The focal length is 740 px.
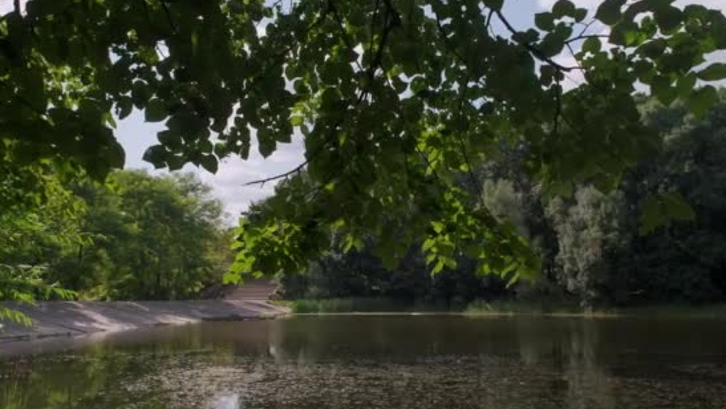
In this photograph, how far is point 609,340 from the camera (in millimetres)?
19910

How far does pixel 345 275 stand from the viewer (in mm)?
40469

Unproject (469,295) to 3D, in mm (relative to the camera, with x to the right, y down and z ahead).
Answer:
(5466, 4684, 37981)

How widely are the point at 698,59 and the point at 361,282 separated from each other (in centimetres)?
3895

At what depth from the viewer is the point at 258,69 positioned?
2458 mm

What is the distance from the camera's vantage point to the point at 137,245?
31112 millimetres

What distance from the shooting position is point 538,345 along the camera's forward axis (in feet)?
62.0

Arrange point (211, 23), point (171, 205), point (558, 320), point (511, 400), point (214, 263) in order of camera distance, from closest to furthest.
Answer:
point (211, 23)
point (511, 400)
point (558, 320)
point (171, 205)
point (214, 263)

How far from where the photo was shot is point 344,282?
133ft

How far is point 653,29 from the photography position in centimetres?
199

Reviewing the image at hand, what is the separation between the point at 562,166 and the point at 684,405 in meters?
9.66

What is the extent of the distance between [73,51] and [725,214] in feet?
110

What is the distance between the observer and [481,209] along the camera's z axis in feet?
9.11

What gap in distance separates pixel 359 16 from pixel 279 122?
1.70 ft

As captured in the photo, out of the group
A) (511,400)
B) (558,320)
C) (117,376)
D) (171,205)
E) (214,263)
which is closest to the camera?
(511,400)

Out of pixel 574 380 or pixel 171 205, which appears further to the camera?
pixel 171 205

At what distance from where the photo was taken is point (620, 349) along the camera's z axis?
17.5m

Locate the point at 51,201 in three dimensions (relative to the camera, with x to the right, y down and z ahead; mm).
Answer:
(-2071, -22, 4852)

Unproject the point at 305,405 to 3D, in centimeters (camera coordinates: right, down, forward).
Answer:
(-85, 298, 1088)

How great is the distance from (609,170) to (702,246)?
32343 mm

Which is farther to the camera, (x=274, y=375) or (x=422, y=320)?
(x=422, y=320)

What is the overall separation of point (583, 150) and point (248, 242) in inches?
50.1

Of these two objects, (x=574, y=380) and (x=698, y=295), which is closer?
(x=574, y=380)
